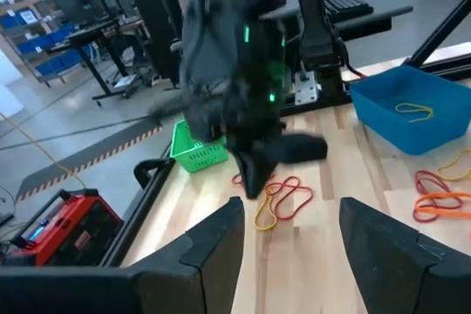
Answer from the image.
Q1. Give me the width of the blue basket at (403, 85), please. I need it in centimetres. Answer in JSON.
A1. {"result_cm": 20.6}

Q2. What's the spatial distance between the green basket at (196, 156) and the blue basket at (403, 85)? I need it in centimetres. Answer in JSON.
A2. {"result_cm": 43.1}

